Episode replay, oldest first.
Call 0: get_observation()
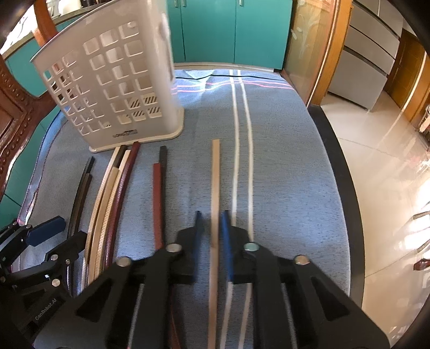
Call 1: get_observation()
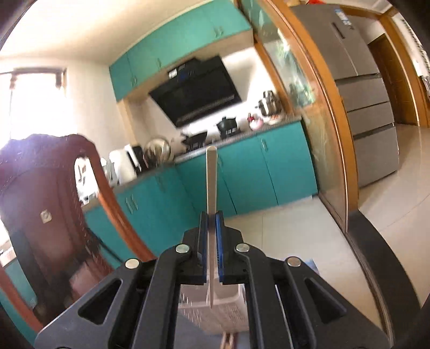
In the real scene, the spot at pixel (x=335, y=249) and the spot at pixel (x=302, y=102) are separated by 114 centimeters, point to point.
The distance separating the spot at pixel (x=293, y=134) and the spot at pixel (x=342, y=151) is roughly 64 centimeters.
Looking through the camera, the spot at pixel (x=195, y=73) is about 153 centimeters away.
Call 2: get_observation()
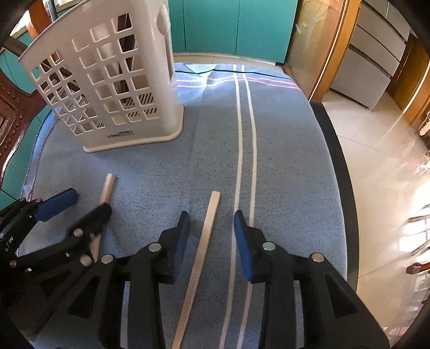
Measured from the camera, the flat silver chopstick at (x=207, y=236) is 12 centimeters away.
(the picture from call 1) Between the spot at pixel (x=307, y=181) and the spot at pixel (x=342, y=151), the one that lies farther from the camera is the spot at pixel (x=307, y=181).
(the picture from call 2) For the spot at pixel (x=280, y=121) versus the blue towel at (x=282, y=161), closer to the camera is the blue towel at (x=282, y=161).
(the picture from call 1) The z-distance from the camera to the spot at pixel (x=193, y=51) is 136 centimeters.
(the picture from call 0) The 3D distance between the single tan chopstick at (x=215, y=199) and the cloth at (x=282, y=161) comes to 7 centimeters.
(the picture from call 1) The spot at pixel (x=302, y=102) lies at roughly 113 centimeters from the camera.
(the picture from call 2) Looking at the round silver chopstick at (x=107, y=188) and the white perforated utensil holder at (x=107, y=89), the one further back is the round silver chopstick.
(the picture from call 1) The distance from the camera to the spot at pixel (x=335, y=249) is 76 centimeters.
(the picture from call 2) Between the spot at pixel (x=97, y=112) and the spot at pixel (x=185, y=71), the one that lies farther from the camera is the spot at pixel (x=185, y=71).
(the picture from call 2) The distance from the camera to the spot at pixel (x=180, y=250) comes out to 8 centimeters.
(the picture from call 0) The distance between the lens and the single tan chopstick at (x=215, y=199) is 13 centimeters.
